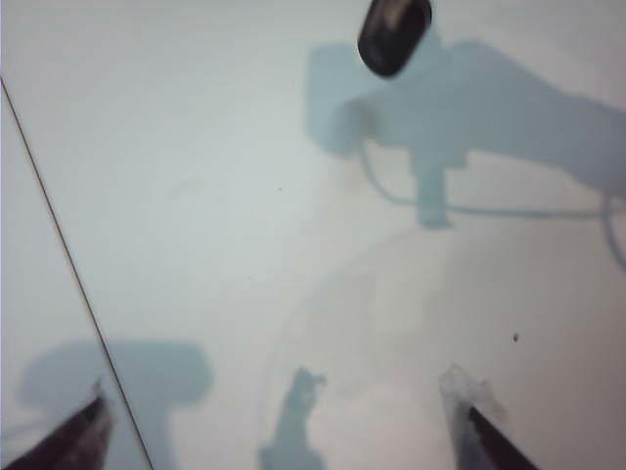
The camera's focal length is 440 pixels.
(1) I need to know whether the fob at x=393, y=33 is less than 40 centimetres from the hand's fingertips.
Solution: yes
